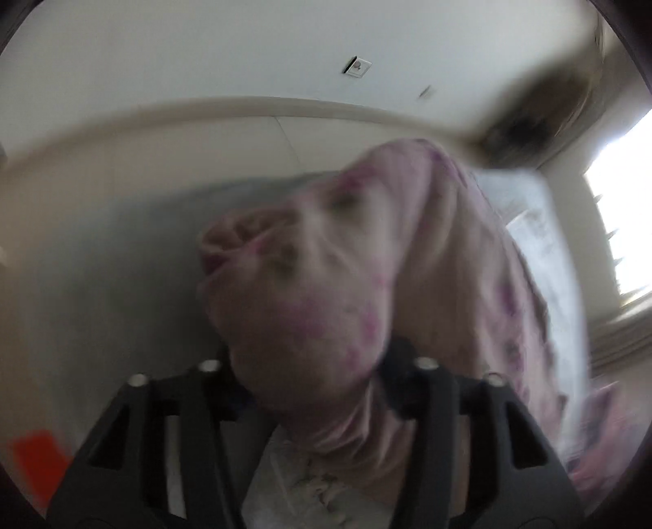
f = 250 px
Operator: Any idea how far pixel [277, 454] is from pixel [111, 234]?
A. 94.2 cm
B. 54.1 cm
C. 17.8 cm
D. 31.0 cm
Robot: C
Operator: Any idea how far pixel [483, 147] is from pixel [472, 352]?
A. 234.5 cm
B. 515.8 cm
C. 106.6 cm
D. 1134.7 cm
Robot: A
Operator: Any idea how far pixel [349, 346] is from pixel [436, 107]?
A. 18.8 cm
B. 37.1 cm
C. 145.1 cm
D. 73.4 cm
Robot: C
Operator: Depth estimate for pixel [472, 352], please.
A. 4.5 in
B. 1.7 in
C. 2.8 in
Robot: A
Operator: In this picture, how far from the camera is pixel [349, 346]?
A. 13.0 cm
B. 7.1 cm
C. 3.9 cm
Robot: B
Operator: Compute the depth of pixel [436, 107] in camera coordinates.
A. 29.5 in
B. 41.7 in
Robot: B
